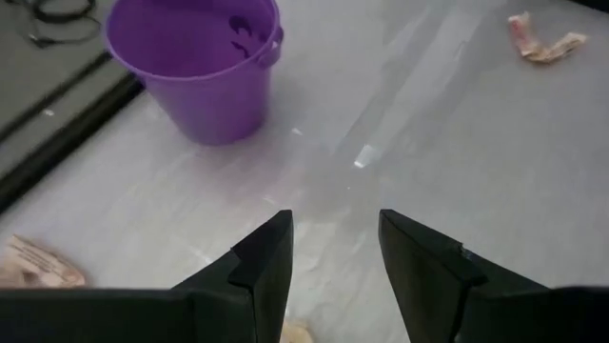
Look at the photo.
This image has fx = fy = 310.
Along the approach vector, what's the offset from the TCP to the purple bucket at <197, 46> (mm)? Ignoring sideways offset, the purple bucket at <197, 46> is ahead of the fingertips along the gripper's axis by 282 mm.
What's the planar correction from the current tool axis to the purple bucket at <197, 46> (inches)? The in-plane displacement from the gripper axis to the purple bucket at <197, 46> amounts to 5.4 in to the left and 2.9 in up.
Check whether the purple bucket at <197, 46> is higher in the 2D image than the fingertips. Yes.
